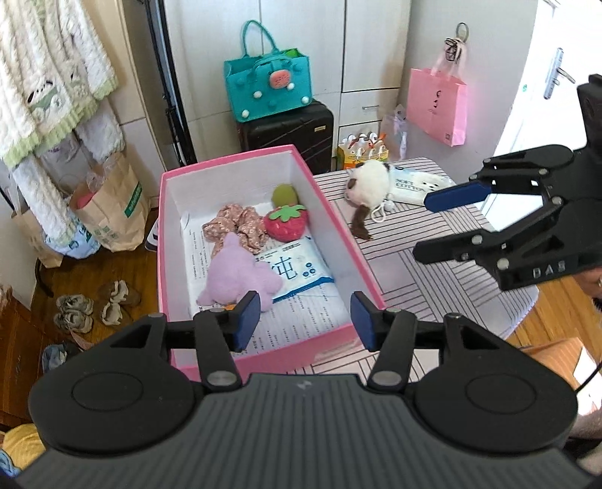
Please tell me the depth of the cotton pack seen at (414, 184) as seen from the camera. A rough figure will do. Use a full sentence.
The distance from the camera to the cotton pack seen at (414, 184) is 49 centimeters.
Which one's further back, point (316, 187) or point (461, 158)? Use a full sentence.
Comparing point (461, 158) and point (316, 187), the more distant object is point (461, 158).
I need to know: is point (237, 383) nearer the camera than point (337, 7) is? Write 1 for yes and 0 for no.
1
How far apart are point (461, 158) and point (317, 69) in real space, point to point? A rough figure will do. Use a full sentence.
Point (461, 158) and point (317, 69) are 70 centimeters apart.
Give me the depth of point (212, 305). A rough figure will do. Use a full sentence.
The camera is separated from point (212, 305) by 34 centimeters.
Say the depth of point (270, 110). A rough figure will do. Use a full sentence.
Point (270, 110) sits 93 centimeters from the camera.
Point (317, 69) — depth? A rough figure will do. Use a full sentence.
In camera coordinates, point (317, 69) has a depth of 104 centimeters.
